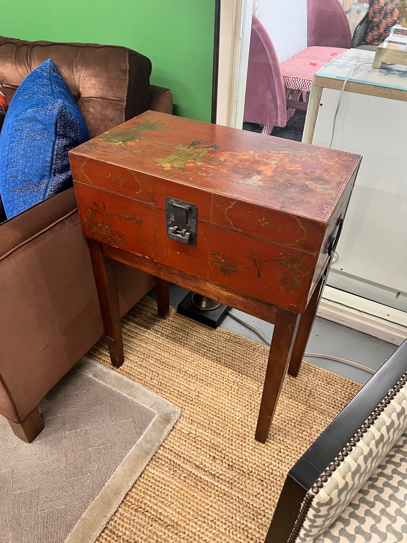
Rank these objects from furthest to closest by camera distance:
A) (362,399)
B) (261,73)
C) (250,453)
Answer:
1. (261,73)
2. (250,453)
3. (362,399)

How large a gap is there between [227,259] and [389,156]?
27.3 inches

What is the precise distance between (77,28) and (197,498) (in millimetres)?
1565

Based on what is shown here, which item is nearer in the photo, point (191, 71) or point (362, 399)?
point (362, 399)

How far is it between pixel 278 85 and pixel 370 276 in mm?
738

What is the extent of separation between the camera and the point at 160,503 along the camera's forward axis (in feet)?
3.17

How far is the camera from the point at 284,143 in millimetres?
902

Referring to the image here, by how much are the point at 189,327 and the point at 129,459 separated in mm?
506

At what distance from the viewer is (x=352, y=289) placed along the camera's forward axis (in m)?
1.48

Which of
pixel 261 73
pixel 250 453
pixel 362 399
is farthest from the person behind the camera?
pixel 261 73

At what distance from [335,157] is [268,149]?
0.15 metres

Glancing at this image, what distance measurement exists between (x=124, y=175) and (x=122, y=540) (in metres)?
0.82

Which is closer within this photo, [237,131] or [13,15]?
[237,131]

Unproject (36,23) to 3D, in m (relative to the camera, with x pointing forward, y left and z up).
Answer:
(1.48, 0.63, 0.94)

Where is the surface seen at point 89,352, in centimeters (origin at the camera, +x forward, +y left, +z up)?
(133, 39, -27)

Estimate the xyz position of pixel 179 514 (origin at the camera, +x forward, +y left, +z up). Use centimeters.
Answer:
(95, 6, -59)

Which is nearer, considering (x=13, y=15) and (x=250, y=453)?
(x=250, y=453)

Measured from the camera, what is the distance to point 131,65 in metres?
1.14

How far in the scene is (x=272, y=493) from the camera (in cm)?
99

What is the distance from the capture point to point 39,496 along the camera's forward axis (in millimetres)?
978

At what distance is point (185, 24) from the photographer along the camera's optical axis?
1180 mm

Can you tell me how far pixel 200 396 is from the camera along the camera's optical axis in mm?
1203

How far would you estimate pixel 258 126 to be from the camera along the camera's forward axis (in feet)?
4.57
